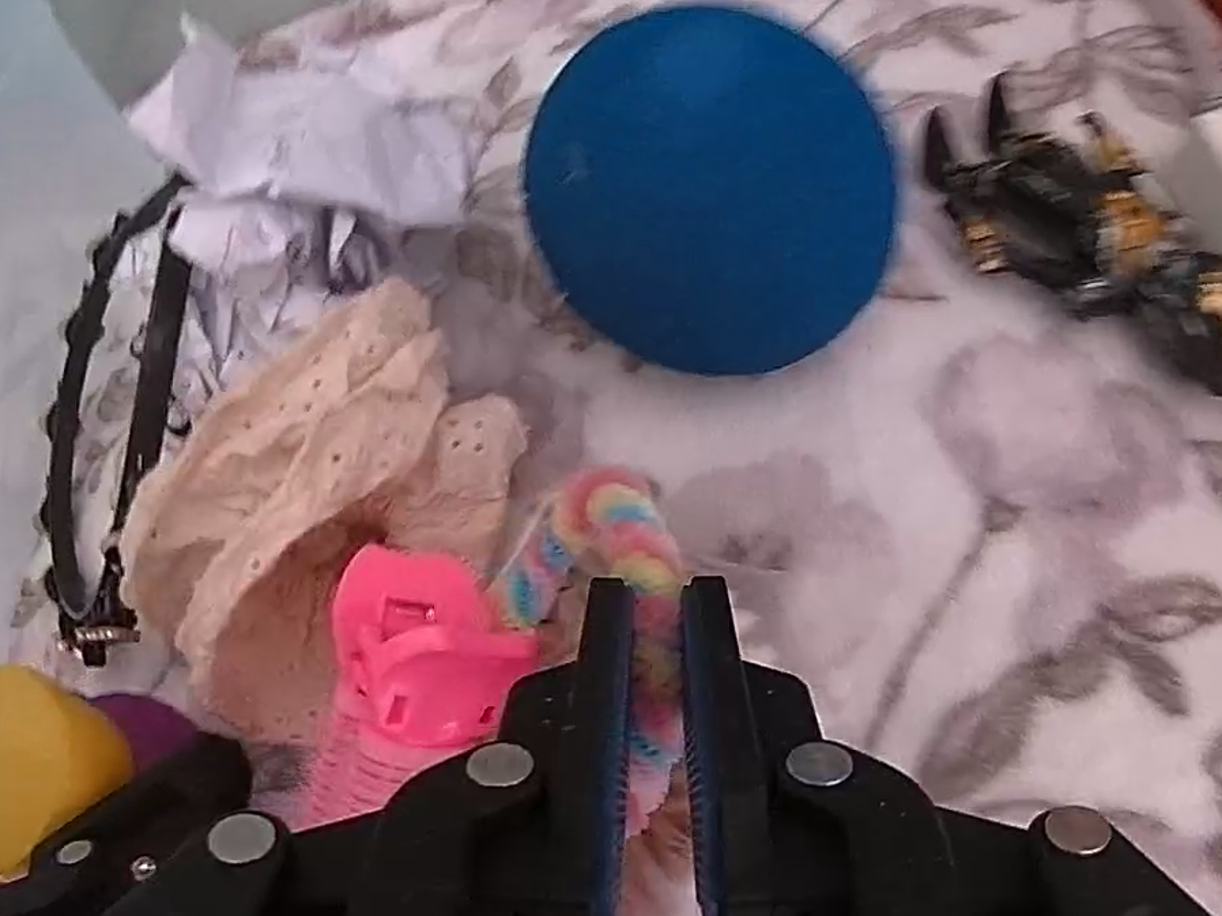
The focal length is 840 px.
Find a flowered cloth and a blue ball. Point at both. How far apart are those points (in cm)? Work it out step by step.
Flowered cloth: at (1040, 512), depth ≈ 16.2 cm
Blue ball: at (713, 192), depth ≈ 14.6 cm
Gap in the image plane ≈ 9.4 cm
Depth gap = 16.2 - 14.6 = 1.6 cm
Distance = sqrt(gap in the image plane^2 + depth gap^2) = sqrt(9.4^2 + 1.6^2) = 9.5 cm
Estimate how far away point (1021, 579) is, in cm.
15.7
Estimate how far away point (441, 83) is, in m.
0.306
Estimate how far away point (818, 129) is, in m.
0.148
